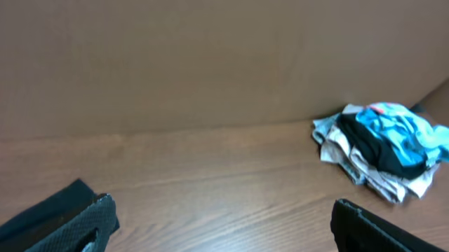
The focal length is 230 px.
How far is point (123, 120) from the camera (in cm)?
55.9
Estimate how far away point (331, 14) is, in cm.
46.0
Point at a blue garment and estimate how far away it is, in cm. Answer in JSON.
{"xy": [419, 141], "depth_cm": 49.6}
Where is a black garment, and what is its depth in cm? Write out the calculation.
Location: (374, 148)
Edges: (368, 162), (384, 140)
Size in pixels = √((384 - 368)² + (162 - 140)²) = 27 px
Actual size ≈ 6.5 cm
Distance = focal length · actual size / size in pixels = 230 · 6.5 / 27 = 55.4 cm
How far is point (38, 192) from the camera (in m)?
0.467
